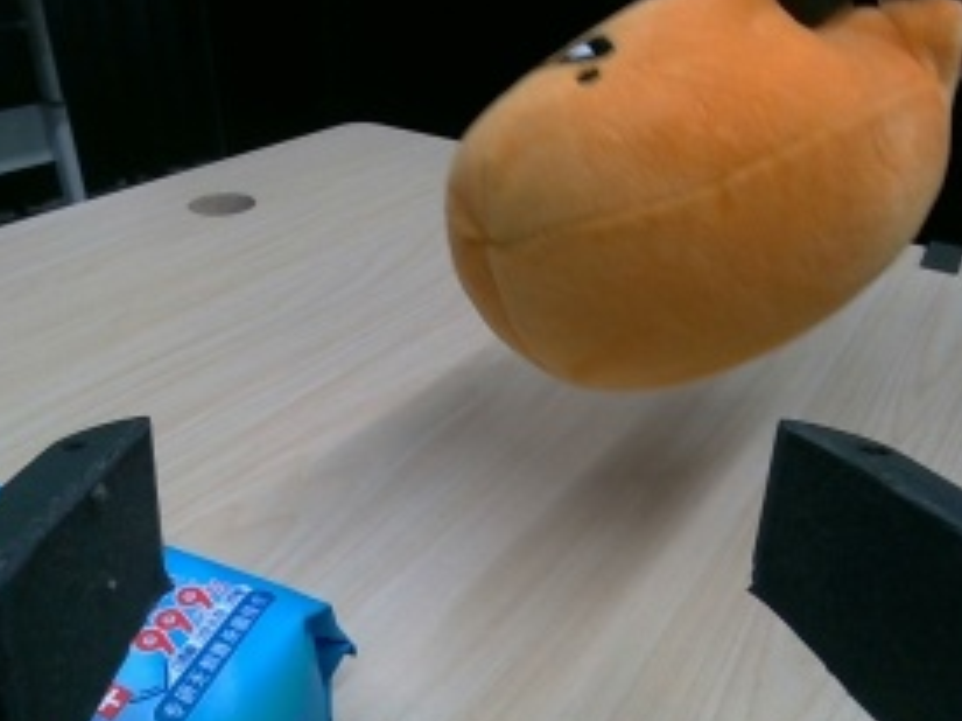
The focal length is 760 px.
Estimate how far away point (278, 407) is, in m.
0.34
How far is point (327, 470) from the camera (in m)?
0.31
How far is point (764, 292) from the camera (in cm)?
19.4
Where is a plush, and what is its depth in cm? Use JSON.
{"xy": [697, 169], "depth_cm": 18.0}
